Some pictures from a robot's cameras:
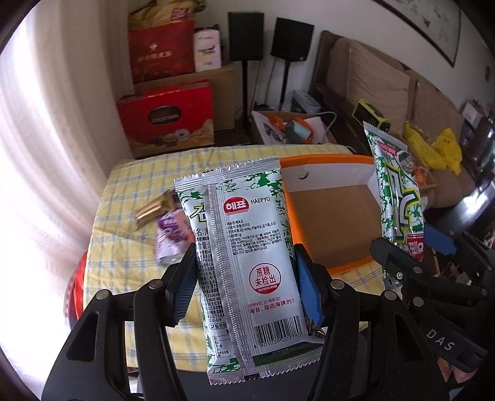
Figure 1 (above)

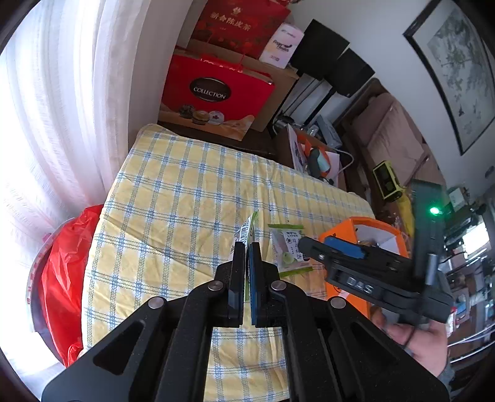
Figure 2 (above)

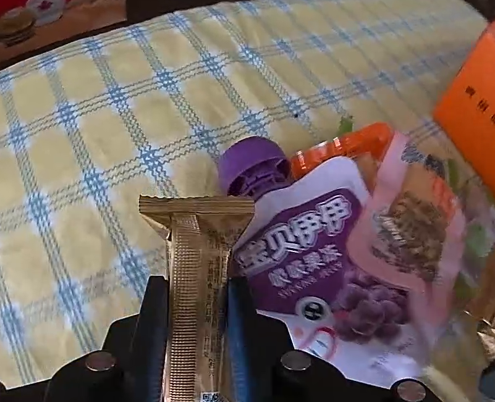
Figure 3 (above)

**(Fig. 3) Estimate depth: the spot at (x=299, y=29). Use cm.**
Roughly 25.3 cm

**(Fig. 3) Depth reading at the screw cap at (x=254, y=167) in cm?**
Roughly 15.8 cm

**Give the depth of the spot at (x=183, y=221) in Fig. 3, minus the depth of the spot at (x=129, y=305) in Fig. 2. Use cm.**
-3.0 cm

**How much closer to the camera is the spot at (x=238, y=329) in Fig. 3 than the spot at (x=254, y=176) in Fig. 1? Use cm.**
2.7 cm

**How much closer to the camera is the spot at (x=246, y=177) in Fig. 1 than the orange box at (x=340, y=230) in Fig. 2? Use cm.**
15.0 cm

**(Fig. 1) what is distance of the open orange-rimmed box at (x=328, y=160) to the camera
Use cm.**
Roughly 30.7 cm

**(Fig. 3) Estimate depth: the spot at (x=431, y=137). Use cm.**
Roughly 23.0 cm

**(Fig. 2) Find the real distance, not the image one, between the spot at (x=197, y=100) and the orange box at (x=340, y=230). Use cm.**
Roughly 48.6 cm

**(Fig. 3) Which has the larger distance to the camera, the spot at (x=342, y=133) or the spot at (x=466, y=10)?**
The spot at (x=466, y=10)

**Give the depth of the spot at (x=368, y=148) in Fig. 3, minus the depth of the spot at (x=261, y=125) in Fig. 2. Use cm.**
-51.9 cm

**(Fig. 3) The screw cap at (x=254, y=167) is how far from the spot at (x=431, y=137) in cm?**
Roughly 14.3 cm

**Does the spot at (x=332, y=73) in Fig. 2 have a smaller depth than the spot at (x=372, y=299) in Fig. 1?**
Nope

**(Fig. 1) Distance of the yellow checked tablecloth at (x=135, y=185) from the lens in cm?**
Roughly 33.7 cm

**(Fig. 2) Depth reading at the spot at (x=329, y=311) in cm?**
Roughly 6.1 cm

